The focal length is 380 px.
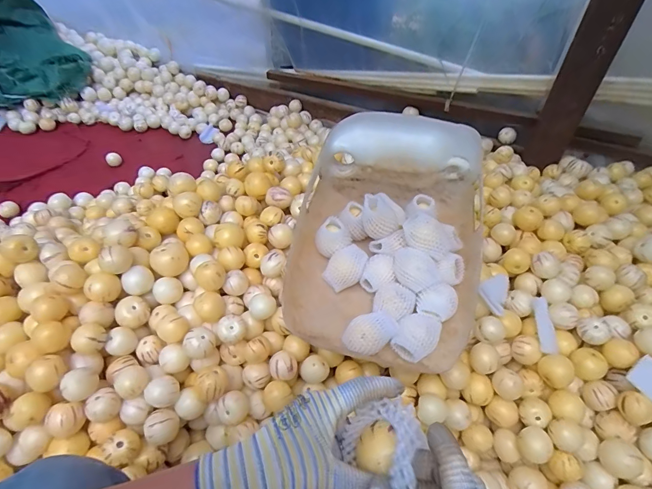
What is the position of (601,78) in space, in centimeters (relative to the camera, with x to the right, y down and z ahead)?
(74.5, -44.8, 101.5)

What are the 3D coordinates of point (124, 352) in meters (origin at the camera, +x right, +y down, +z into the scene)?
(-0.380, 0.203, 0.707)

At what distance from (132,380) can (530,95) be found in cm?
134.2

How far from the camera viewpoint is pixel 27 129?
166.0cm

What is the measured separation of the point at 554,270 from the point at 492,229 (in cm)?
15.8

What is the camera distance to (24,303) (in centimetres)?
71.9

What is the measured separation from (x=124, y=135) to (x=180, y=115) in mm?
264

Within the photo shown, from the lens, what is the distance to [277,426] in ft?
0.994

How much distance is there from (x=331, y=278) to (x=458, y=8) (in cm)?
101.2

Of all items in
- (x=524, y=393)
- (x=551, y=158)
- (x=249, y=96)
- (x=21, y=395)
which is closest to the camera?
(x=21, y=395)

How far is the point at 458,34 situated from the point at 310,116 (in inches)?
25.86

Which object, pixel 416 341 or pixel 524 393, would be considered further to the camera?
pixel 524 393

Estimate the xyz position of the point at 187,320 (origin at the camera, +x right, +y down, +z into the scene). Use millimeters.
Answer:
(-266, 146, 719)

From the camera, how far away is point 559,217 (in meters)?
0.909

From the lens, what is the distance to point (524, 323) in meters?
0.770

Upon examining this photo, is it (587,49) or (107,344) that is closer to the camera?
(107,344)

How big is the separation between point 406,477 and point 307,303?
1.583 ft

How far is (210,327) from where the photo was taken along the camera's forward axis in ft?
2.372

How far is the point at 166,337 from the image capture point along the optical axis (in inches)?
28.13

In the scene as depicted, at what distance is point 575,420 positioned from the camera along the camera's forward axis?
0.663 metres

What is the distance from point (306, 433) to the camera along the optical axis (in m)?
0.297

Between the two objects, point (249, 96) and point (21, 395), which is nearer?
point (21, 395)

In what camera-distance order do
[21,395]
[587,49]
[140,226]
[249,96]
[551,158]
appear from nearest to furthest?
[21,395]
[140,226]
[587,49]
[551,158]
[249,96]
